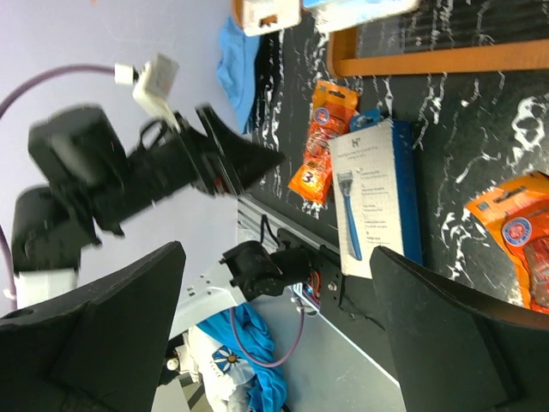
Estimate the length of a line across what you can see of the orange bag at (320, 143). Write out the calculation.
True span ≈ 17.7 cm
Opposite edges: (303, 196), (339, 86)
Span in the image = √((339 − 303)² + (196 − 86)²) = 116 px
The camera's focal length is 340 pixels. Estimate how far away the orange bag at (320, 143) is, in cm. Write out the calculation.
Depth = focal length × true span / span in the image = 340 × 17.7 / 116 = 51.9 cm
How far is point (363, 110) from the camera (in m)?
0.448
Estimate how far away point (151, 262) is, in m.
0.118
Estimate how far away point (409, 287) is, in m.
0.106
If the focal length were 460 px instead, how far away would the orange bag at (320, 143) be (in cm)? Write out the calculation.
Depth = focal length × true span / span in the image = 460 × 17.7 / 116 = 70.2 cm
